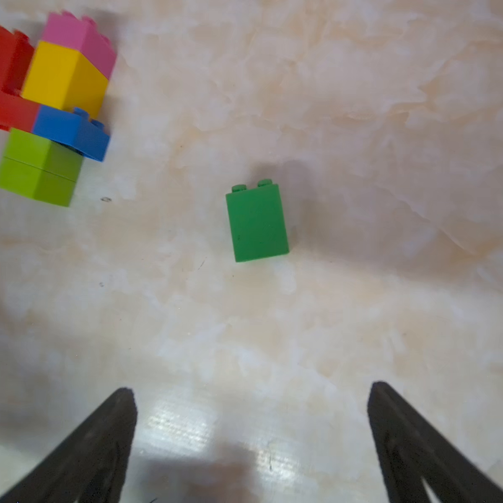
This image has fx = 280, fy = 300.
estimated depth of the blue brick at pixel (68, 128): 18.3 cm
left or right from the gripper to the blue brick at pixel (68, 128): left
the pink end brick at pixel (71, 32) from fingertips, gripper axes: 12.2 cm left, 12.0 cm up and 16.2 cm forward
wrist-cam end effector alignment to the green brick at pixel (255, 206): 0.0 cm right and 3.1 cm up
